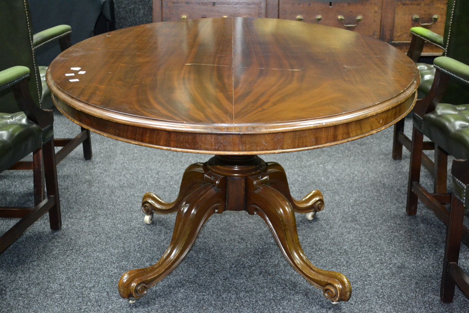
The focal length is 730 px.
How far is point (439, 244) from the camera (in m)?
2.736
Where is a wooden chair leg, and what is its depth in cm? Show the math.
Location: (452, 249)
Edges: (445, 301), (455, 196)
Size in pixels = sqrt((455 - 445)^2 + (301 - 196)^2) = 105 px
Real size ≈ 34.1 cm
Depth = focal length * real size / size in pixels = 730 * 34.1 / 105 = 237.1 cm
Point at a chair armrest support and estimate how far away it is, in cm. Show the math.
Location: (433, 94)
Edges: (419, 115), (446, 73)
Size in pixels = sqrt((446 - 419)^2 + (115 - 73)^2) = 50 px
Real size ≈ 17.4 cm
Depth = focal length * real size / size in pixels = 730 * 17.4 / 50 = 254.0 cm
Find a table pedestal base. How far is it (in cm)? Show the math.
Location: (235, 194)
Edges: (147, 215), (321, 209)
Size in pixels = sqrt((321 - 147)^2 + (215 - 209)^2) = 174 px
Real size ≈ 59.8 cm
Depth = focal length * real size / size in pixels = 730 * 59.8 / 174 = 250.9 cm
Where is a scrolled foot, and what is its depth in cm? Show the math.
Location: (291, 242)
Edges: (252, 187), (341, 300)
Size in pixels = sqrt((341 - 252)^2 + (300 - 187)^2) = 144 px
Real size ≈ 48.6 cm
Depth = focal length * real size / size in pixels = 730 * 48.6 / 144 = 246.4 cm
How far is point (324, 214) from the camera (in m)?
2.960
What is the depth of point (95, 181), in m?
3.237
